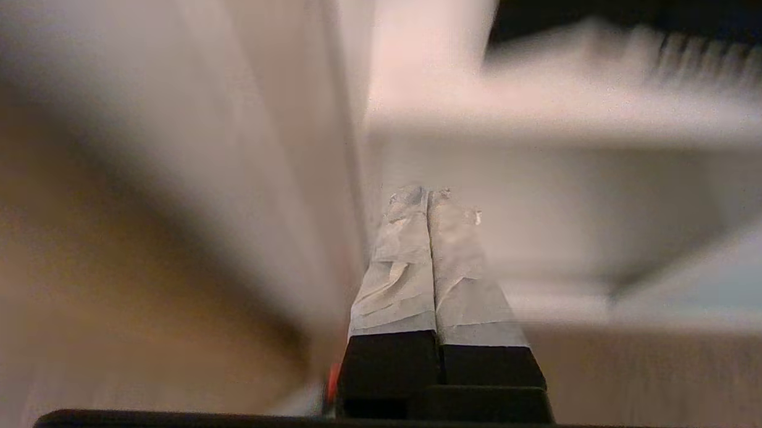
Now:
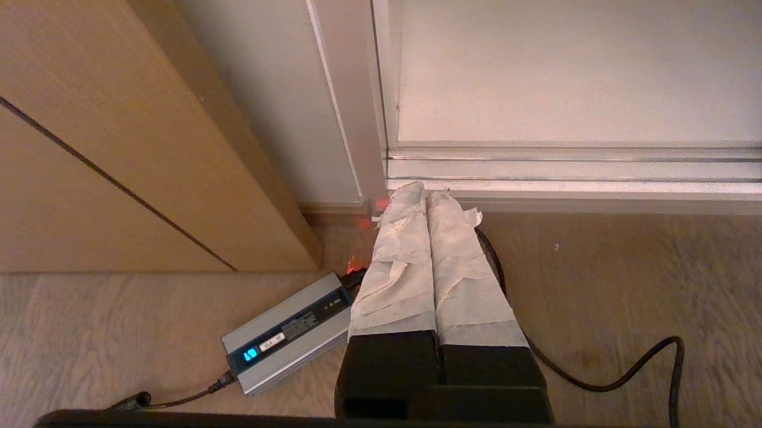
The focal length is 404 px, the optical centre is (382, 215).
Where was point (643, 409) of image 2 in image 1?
out of view
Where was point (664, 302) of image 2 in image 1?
out of view
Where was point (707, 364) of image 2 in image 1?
out of view
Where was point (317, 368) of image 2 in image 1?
out of view
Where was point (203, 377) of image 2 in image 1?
out of view
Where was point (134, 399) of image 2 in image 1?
out of view
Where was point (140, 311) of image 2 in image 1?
out of view
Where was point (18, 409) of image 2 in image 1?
out of view
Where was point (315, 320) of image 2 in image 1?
out of view
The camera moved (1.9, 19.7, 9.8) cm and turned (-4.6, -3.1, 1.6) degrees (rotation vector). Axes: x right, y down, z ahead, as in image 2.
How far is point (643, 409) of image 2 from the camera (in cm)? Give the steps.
Same point in image 1: out of view, so can't triangulate
Depth by eye ≈ 58.9 cm
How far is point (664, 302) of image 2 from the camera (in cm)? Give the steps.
Same point in image 1: out of view, so can't triangulate
Depth by eye ≈ 65.2 cm
